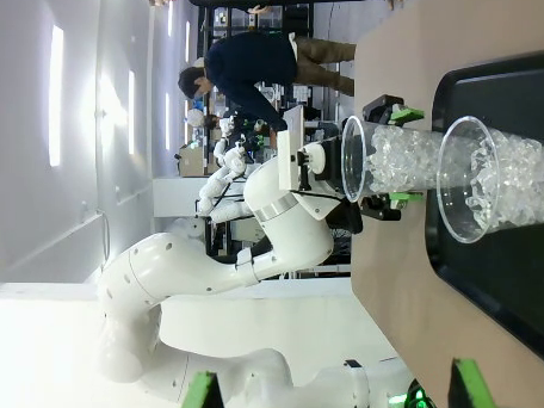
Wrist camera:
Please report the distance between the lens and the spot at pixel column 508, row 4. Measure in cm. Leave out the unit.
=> 41
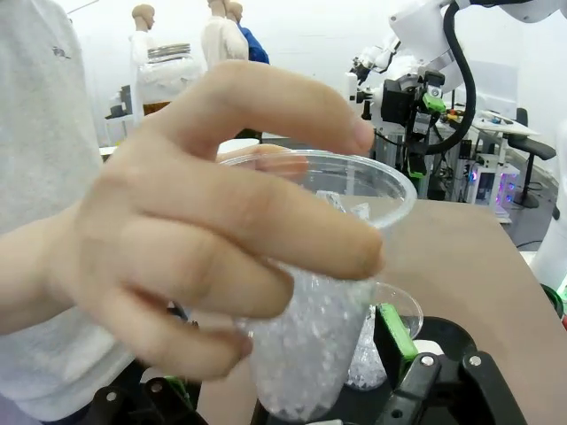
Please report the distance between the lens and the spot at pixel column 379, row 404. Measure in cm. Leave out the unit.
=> 31
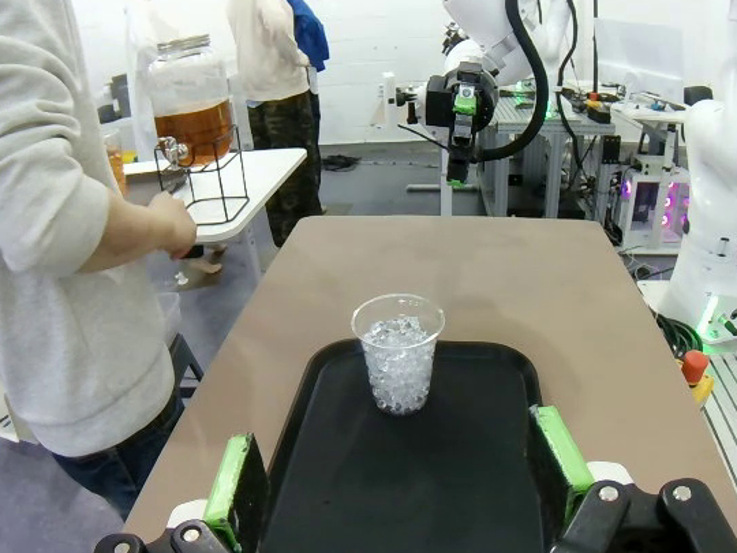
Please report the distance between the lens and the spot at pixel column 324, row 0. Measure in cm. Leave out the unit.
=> 381
